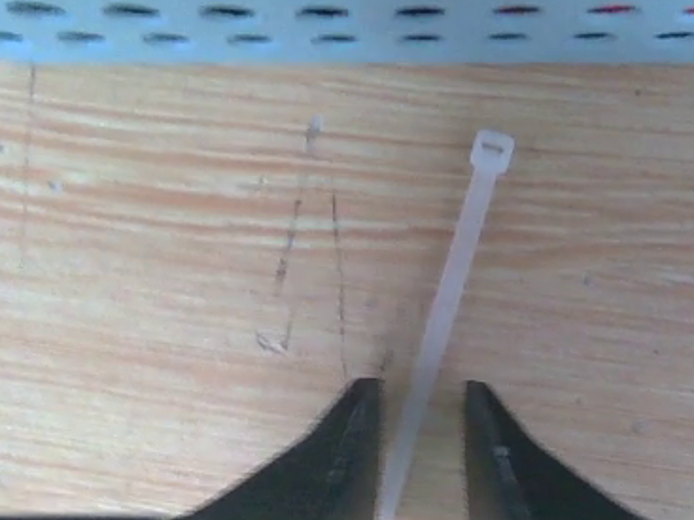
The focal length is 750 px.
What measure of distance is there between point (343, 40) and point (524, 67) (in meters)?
0.040

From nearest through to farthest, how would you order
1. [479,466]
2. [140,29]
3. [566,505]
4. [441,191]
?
[566,505]
[479,466]
[140,29]
[441,191]

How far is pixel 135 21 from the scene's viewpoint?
12.6 cm

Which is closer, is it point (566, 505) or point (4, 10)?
point (566, 505)

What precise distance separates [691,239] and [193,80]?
10.7cm

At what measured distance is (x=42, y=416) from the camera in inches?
6.33

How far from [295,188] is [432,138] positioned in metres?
0.030

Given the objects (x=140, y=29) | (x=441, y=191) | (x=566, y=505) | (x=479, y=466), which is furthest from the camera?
(x=441, y=191)

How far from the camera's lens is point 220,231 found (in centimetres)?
15.7

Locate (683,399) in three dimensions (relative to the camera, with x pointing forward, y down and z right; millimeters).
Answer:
(144, 29, 69)

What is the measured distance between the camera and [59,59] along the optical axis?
0.155 metres

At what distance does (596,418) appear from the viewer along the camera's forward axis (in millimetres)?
147

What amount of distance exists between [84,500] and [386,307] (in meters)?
0.075

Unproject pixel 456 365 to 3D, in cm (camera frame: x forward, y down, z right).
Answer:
(15.1, 2.2, 2.3)

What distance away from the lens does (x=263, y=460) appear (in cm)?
15.5

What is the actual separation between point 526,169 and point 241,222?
59mm

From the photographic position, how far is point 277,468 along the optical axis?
3.81 inches

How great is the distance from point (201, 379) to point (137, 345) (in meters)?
0.015

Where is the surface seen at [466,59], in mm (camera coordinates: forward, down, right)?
(145, -39, 23)

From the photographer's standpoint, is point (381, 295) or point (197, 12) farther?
point (381, 295)

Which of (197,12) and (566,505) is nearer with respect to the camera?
(566,505)

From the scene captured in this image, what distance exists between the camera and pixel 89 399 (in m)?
0.160

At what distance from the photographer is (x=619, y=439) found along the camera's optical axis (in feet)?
0.478
